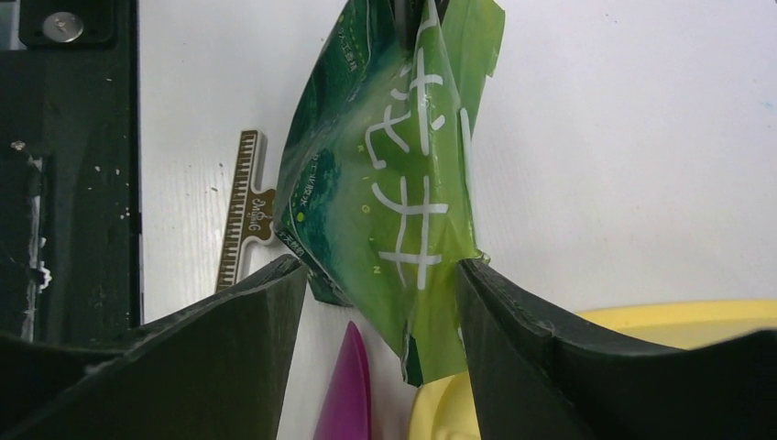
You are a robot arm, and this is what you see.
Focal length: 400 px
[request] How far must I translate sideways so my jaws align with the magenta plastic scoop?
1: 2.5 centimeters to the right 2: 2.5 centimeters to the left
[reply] 2
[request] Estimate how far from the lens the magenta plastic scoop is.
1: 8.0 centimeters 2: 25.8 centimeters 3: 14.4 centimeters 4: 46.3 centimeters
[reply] 2
